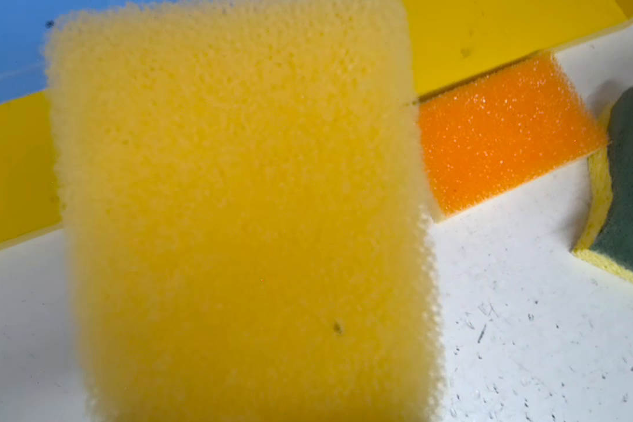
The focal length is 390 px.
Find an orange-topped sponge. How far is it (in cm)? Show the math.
Location: (511, 124)
Endpoints: (425, 163), (579, 96)
Size in the image = √((579 - 425)² + (163 - 96)²) = 168 px
Real size ≈ 11.1 cm
Depth = focal length · real size / size in the image = 390 · 11.1 / 168 = 25.8 cm
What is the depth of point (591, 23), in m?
0.277
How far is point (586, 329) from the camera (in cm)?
23.4
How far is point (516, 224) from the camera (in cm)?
25.2
